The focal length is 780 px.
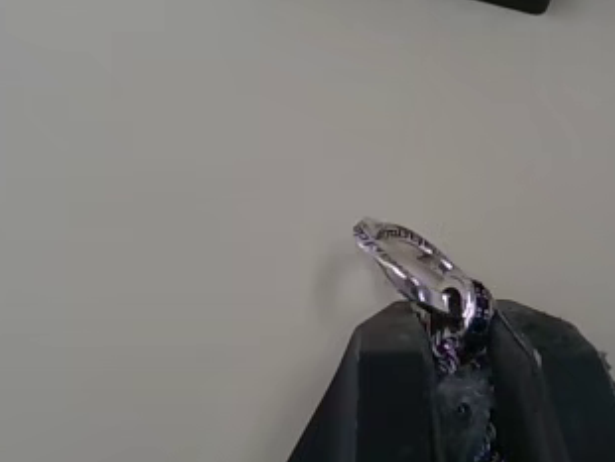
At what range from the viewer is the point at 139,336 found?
105mm

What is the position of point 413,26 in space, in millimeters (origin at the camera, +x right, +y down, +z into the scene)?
(21, -40, 152)

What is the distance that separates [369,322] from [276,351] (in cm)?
1.7

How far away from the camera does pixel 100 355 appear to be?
0.104 meters

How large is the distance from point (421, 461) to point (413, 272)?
3.8cm

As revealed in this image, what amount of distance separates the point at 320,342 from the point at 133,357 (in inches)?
0.94

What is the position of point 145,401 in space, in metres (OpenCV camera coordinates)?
(-0.020, 0.021, 0.099)

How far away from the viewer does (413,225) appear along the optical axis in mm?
116

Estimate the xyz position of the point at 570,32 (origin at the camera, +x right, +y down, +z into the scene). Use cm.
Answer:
(5.1, -3.9, 14.9)

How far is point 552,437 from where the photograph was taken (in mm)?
65

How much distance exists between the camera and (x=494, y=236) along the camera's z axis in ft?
0.374

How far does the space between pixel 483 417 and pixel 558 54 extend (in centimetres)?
8.4

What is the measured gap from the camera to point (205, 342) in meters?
0.104

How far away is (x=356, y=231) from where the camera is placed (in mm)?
110

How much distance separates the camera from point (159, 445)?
0.095 meters

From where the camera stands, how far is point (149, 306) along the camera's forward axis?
0.109 metres
